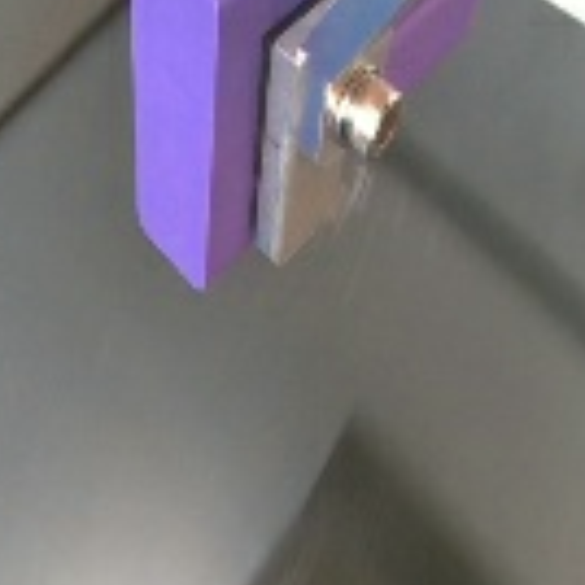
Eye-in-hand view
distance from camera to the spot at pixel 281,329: 0.353 m
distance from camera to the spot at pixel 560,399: 0.345 m
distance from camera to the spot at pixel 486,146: 0.366 m
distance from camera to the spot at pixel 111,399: 0.336 m
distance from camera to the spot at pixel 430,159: 0.380 m
